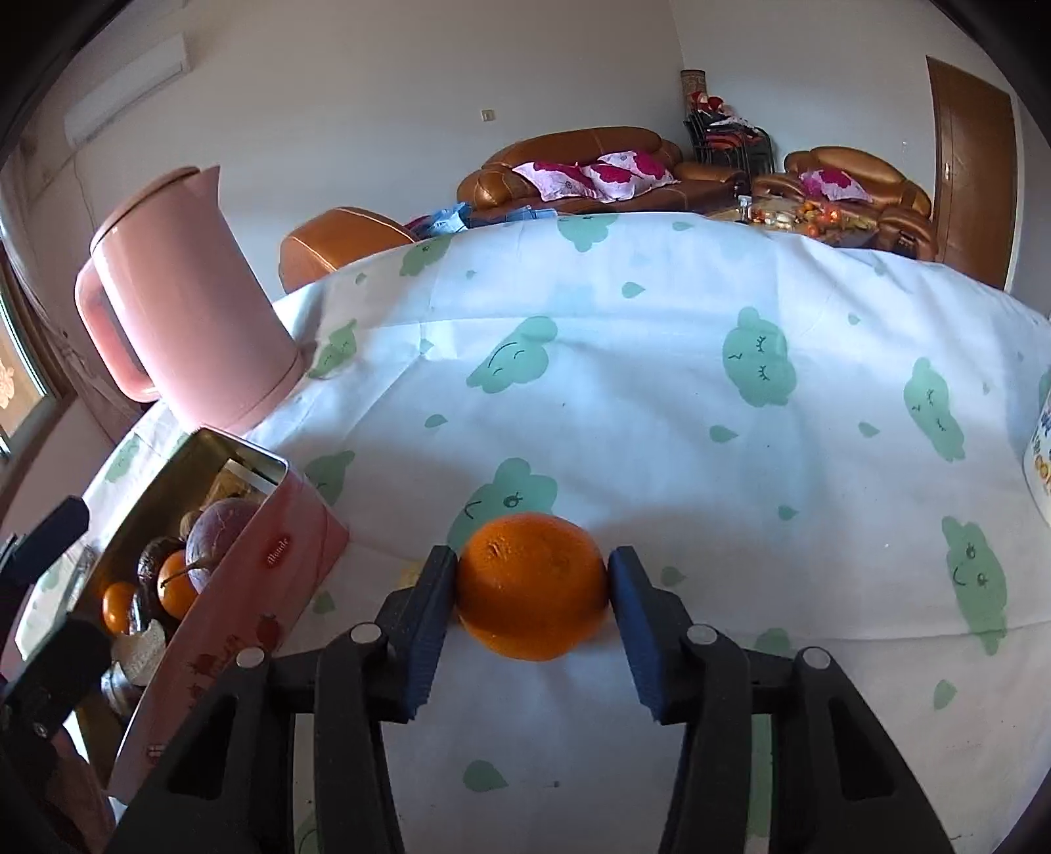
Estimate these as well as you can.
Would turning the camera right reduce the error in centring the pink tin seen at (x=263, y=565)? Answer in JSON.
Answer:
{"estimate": "no"}
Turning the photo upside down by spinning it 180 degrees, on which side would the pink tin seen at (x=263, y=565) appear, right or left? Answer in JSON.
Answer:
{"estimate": "right"}
